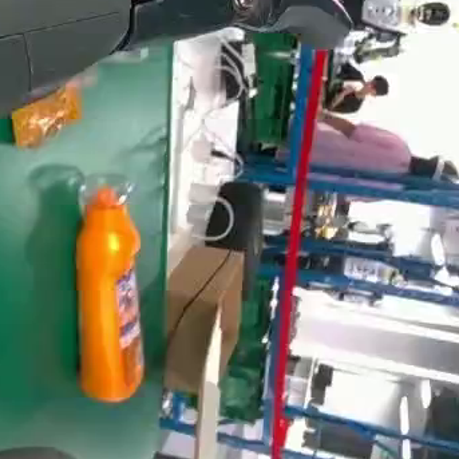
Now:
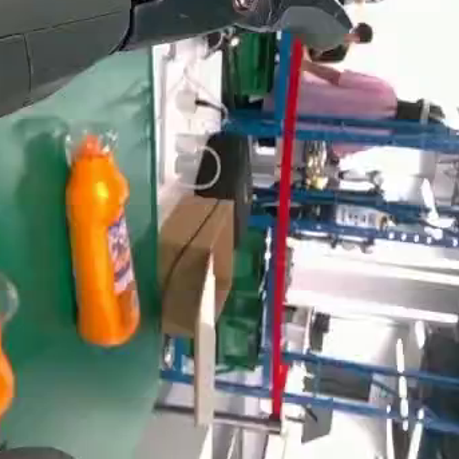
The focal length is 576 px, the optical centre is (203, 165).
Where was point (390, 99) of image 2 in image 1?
[404, 155]
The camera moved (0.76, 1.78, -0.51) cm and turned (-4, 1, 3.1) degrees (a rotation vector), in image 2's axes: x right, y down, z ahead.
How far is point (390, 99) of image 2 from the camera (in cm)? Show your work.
Same point in image 1: (404, 155)
Lens distortion: small
With the camera's turn undone = (404, 155) rotated by (4, -1, -3.1) degrees = (392, 104)
Shift in y = 104 - 99 = 5 px, too small to triangulate
Depth by eye: about 265.2 cm
